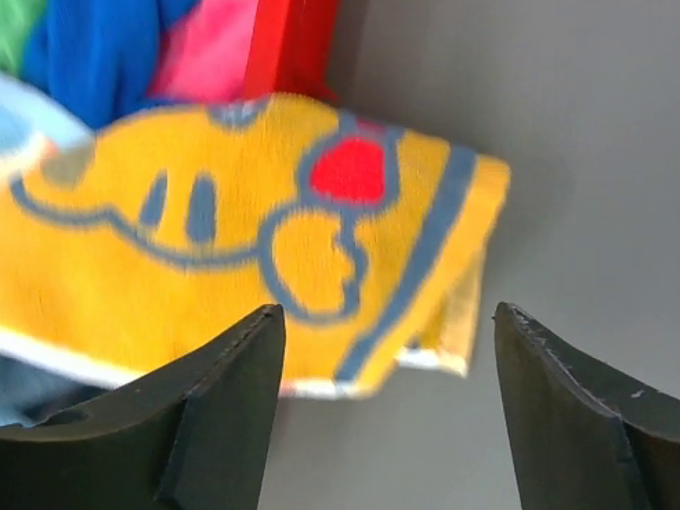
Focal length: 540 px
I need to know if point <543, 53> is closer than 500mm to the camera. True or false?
True.

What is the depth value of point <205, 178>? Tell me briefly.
Close to 202mm.

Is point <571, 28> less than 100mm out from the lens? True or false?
False.

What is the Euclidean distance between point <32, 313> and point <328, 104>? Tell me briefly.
Looks like 160mm.

